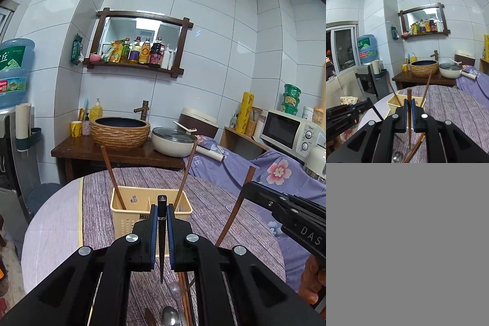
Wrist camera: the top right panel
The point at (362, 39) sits 763 mm from the camera.
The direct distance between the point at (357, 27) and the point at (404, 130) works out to 1476 mm.
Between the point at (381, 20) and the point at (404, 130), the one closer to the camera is the point at (404, 130).
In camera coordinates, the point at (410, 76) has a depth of 988 mm.
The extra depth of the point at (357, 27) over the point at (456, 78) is 131 mm.
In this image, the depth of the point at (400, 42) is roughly 1146 mm.
